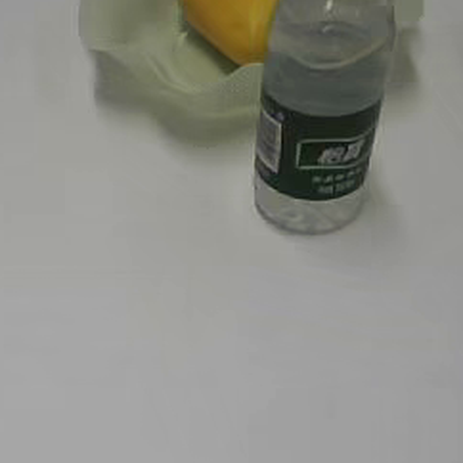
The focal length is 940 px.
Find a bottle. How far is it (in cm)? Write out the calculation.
Position in the image: (331, 27)
Edges: (266, 53), (387, 73)
Span in pixels = sqrt((387 - 266)**2 + (73 - 53)**2) = 123 px
Actual span ~ 5.6 cm
Depth = focal length * actual span / span in pixels = 940 * 5.6 / 123 = 42.8 cm
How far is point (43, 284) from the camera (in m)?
0.485
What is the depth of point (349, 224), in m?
0.501
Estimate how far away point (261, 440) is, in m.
0.416
